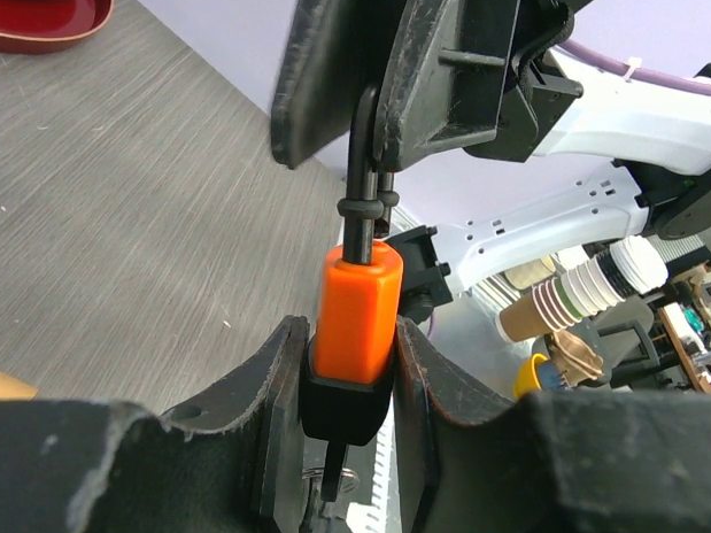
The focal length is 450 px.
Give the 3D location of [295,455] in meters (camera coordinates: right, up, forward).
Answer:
(-0.013, -0.041, 0.097)

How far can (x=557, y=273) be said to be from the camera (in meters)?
1.049

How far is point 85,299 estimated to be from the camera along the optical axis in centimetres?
34.4

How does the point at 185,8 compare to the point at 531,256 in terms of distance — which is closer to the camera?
the point at 531,256

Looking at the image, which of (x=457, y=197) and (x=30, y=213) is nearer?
(x=30, y=213)

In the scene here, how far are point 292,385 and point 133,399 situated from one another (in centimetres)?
29.5

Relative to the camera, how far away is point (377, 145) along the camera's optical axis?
0.093 meters

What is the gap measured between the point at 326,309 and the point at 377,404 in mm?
28

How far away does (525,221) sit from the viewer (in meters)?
0.432

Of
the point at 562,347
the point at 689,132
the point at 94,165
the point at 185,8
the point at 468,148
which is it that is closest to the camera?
the point at 468,148

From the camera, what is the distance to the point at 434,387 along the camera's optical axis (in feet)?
0.279

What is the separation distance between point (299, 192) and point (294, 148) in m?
0.535

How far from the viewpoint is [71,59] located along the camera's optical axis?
0.451m

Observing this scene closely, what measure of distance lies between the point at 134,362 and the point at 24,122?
227 millimetres

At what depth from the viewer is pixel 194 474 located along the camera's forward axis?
45 millimetres

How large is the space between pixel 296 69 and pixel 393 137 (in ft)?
0.075

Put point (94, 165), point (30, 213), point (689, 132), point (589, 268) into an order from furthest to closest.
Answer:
1. point (589, 268)
2. point (94, 165)
3. point (30, 213)
4. point (689, 132)

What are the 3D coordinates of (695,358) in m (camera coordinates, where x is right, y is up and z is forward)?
(1.956, -0.532, 2.543)

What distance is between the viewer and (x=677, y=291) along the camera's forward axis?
154.75 inches

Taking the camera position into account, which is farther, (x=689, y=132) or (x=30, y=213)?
(x=30, y=213)

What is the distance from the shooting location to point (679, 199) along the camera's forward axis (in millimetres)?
380

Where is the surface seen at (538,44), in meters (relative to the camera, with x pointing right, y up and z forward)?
(0.094, 0.114, 0.230)

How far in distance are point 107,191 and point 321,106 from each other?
375 mm
